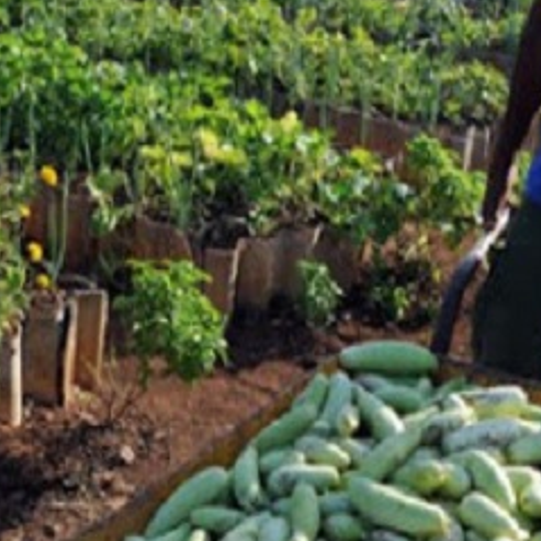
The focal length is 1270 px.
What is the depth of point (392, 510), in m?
2.29
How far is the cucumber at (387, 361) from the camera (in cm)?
285.9
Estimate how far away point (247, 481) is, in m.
2.45
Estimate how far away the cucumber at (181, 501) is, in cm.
242.0
